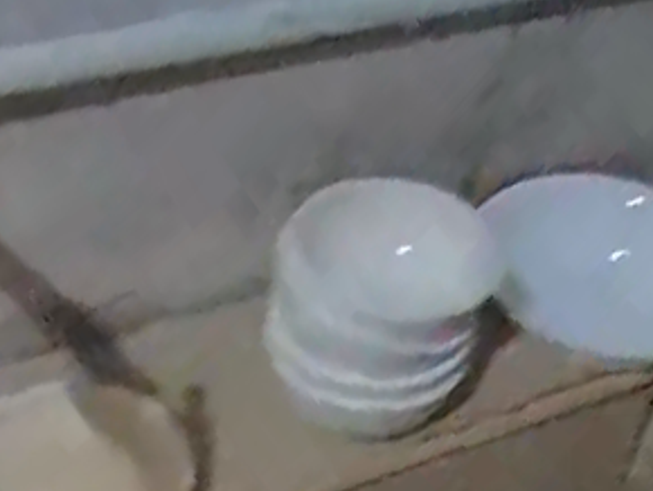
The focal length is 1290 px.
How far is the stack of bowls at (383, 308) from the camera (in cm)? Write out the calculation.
Endpoints: (383, 178), (383, 438)
Actual span ~ 13.0 cm
Apparent span = 438 - 178 = 260 px
Distance from the camera = focal length * actual span / apparent span = 1290 * 13.0 / 260 = 64.5 cm
